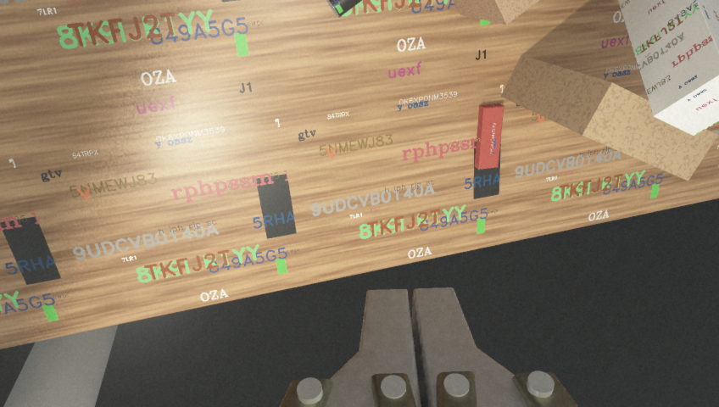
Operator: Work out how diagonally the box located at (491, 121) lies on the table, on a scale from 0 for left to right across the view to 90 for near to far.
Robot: 89 degrees.
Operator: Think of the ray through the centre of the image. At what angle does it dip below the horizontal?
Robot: 62 degrees.
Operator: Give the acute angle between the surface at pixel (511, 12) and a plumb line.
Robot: 90 degrees.
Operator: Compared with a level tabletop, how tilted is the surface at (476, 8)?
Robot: 90 degrees.
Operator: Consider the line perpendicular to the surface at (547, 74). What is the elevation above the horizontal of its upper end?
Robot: 0 degrees.
